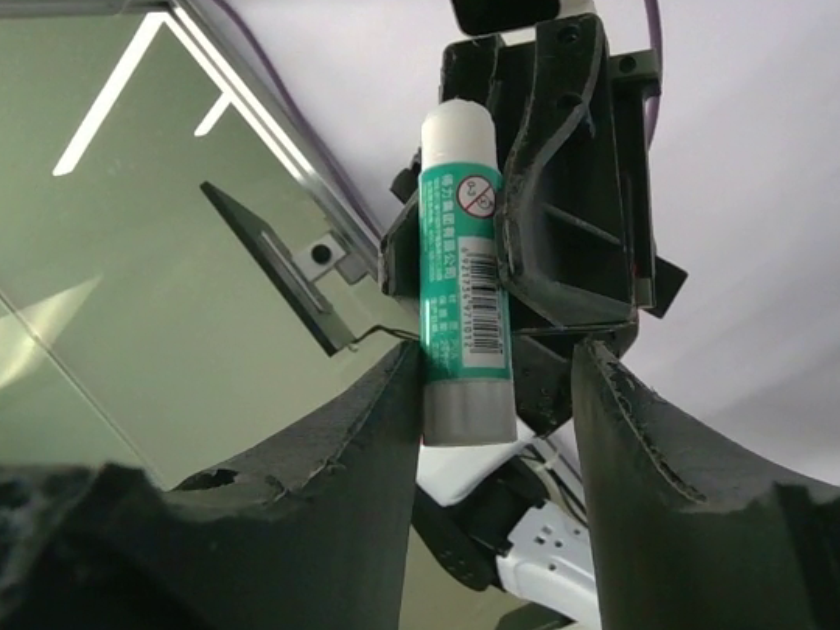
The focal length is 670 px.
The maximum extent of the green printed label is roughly forty-seven millimetres.
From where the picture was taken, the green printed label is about one hundred thirty-nine millimetres away.
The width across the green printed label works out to sixteen millimetres.
